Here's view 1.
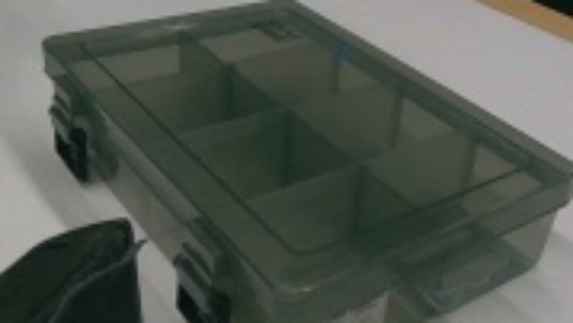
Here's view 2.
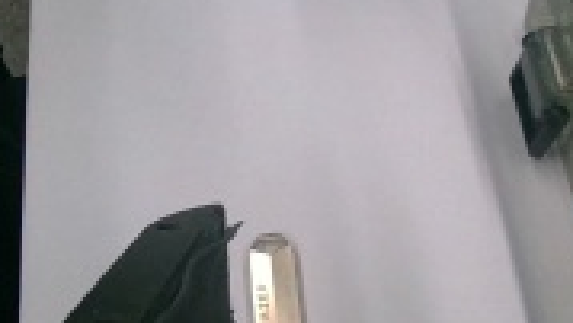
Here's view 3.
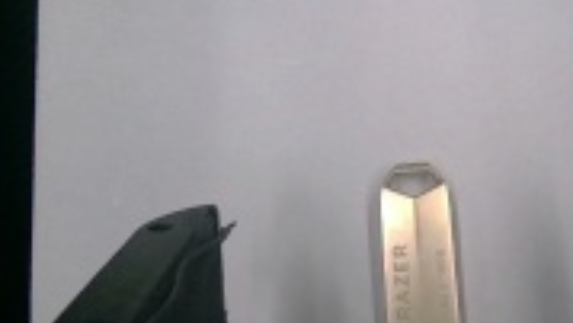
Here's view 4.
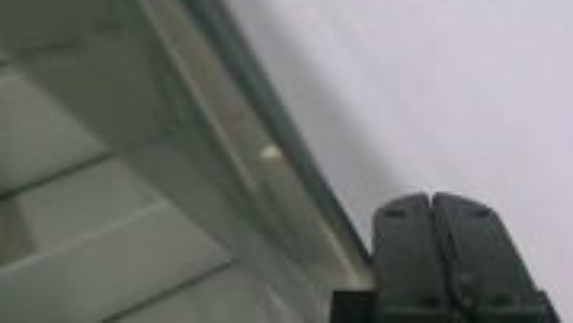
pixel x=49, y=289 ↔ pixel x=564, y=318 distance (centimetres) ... 13
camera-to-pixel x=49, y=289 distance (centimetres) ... 16
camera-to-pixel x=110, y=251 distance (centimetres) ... 16
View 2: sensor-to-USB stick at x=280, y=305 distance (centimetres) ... 19
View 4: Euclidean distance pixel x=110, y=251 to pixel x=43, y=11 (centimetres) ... 10
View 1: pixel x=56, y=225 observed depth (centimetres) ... 28
